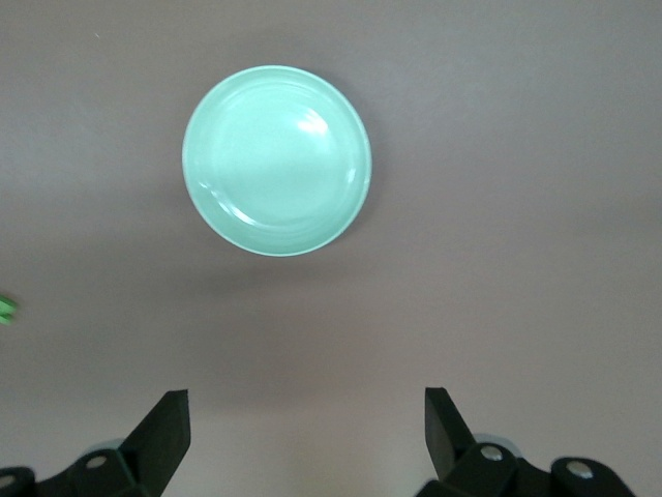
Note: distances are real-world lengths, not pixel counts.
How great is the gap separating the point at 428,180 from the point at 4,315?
555 mm

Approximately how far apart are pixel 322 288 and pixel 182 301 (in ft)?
0.574

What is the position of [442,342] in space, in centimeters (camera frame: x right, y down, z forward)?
(13.5, 11.4, 49.6)

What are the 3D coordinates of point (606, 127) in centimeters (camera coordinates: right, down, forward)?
(28.9, -12.9, 41.9)

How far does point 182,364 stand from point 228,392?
0.230 feet

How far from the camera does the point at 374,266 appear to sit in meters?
0.473

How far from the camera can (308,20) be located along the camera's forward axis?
15.85 inches

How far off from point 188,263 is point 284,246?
124 mm

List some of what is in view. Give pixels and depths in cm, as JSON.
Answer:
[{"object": "mint plate", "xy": [276, 162], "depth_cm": 44.0}]

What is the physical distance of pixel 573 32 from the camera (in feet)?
1.298

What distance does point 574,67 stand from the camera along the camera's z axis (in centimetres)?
40.4

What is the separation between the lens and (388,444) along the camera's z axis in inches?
21.36

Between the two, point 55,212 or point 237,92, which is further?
point 55,212

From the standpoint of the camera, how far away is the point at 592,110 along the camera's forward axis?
0.415 m

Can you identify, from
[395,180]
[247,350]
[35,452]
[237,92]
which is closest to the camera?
[237,92]

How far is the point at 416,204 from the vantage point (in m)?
0.451

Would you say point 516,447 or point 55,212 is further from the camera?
point 516,447

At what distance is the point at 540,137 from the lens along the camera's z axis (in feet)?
1.393
